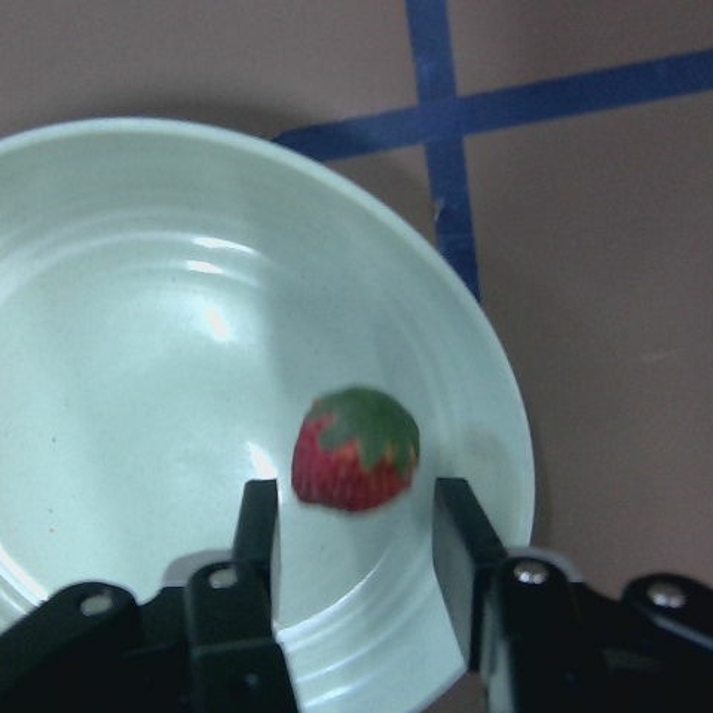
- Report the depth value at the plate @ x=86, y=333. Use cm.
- 20.2 centimetres
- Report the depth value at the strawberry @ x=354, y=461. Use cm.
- 18.0 centimetres
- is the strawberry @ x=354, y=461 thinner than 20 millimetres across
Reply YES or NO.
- NO
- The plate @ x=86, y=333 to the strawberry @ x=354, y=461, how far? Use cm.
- 8.6 centimetres
